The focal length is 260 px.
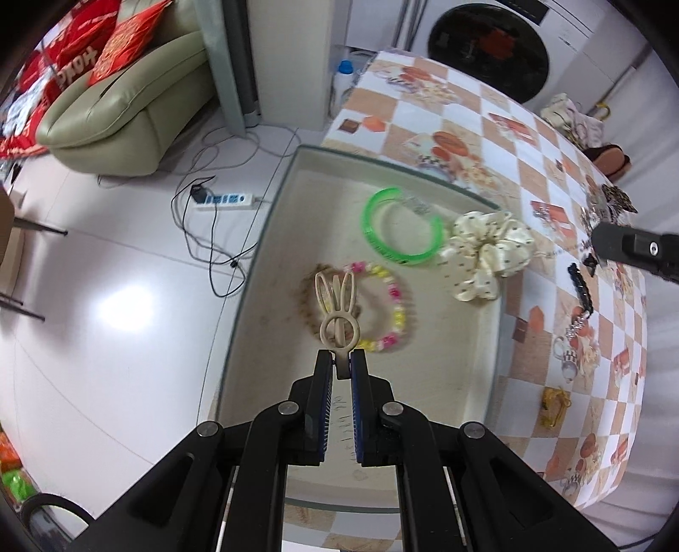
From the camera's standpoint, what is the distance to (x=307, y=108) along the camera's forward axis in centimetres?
83.6

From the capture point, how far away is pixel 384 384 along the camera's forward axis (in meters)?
0.097

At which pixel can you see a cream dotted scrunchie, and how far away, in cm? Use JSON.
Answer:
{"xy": [484, 254], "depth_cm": 20.5}

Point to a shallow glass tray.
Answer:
(276,213)

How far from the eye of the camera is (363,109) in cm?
27.9

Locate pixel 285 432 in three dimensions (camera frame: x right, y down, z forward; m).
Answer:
(-0.017, 0.043, 0.069)

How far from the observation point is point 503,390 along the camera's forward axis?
0.712 feet

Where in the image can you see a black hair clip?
[579, 282]

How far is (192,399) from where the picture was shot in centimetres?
67.7

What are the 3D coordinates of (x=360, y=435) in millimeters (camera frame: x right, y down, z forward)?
(5, 45, 72)

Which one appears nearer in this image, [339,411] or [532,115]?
[339,411]

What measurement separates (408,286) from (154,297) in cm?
86.5

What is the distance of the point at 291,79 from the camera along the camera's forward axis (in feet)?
2.296

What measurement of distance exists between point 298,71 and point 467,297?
923 millimetres

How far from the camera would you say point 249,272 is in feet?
0.593

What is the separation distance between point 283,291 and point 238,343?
0.057 metres

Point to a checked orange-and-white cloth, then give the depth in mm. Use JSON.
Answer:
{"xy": [487, 111], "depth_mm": 317}

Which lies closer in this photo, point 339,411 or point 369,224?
point 339,411

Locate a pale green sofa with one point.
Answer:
(127, 111)

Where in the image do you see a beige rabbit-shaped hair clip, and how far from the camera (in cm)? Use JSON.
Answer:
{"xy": [337, 309], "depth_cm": 13.1}

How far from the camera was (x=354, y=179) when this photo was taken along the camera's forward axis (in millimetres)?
245

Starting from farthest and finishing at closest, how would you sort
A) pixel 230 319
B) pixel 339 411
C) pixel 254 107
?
pixel 254 107
pixel 230 319
pixel 339 411

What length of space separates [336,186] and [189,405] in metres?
0.795
